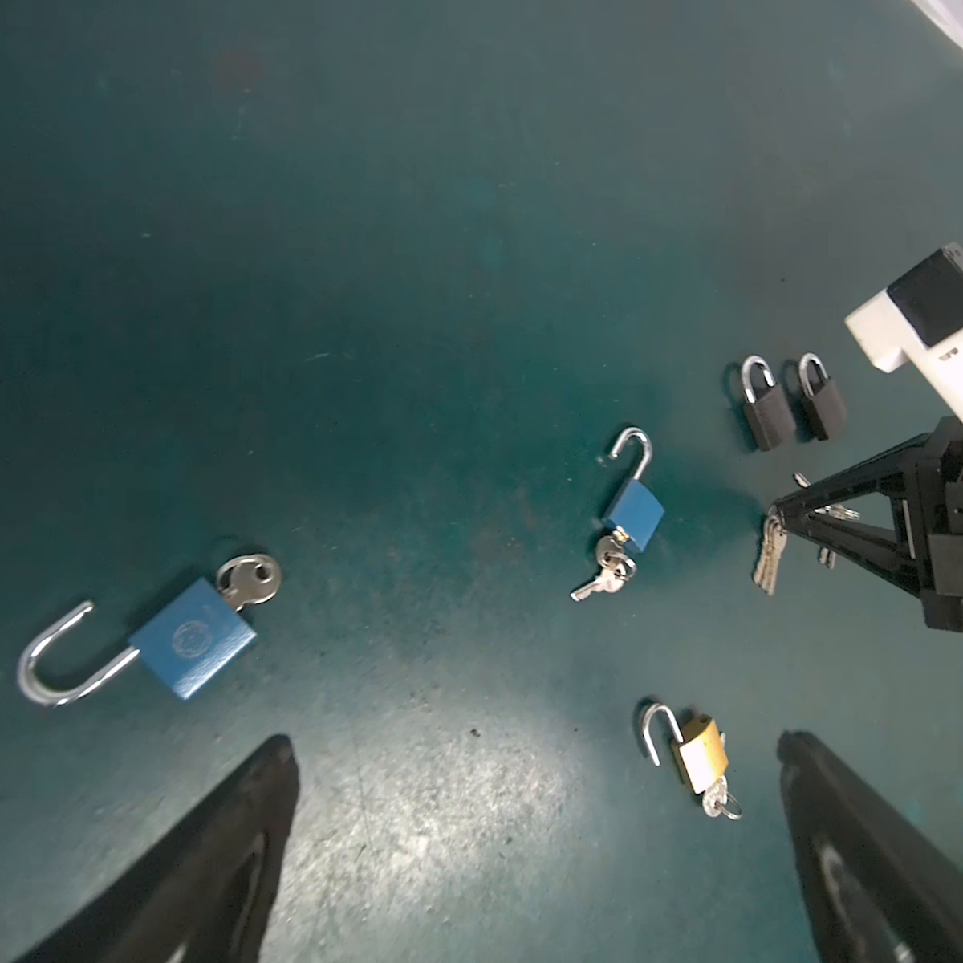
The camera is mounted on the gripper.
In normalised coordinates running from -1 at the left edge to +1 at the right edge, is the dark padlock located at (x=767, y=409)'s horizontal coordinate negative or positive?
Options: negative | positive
positive
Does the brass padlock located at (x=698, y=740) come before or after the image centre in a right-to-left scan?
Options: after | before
before
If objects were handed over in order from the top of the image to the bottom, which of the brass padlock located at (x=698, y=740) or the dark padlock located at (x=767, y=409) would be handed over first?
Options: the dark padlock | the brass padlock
the dark padlock
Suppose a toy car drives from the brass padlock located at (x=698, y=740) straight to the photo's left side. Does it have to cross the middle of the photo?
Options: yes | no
yes
